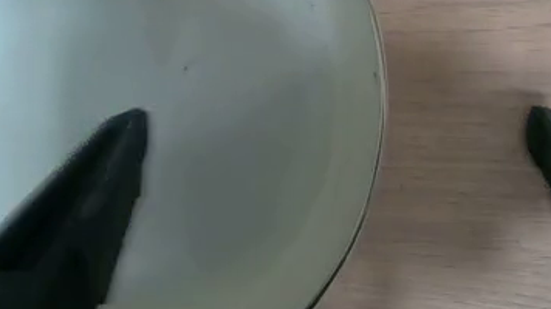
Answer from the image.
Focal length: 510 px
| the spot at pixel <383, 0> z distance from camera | 12.9 cm |
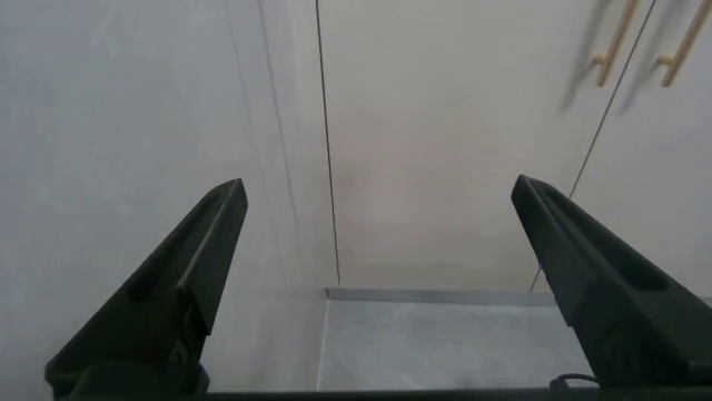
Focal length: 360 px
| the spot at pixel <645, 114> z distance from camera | 42.5 cm |
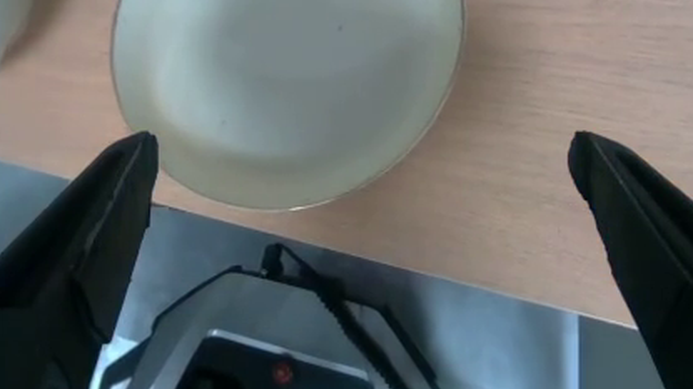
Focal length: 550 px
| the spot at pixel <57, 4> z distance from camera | 25.8 cm |
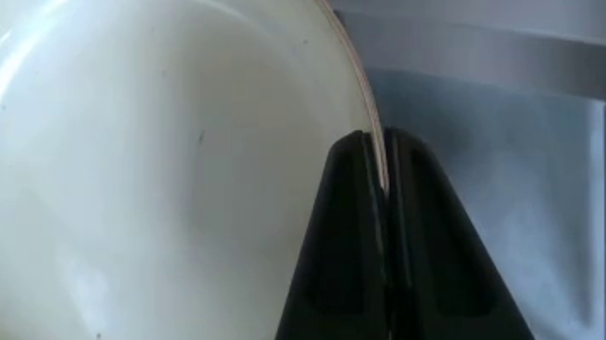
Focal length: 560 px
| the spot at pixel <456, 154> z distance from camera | 95.3 cm |
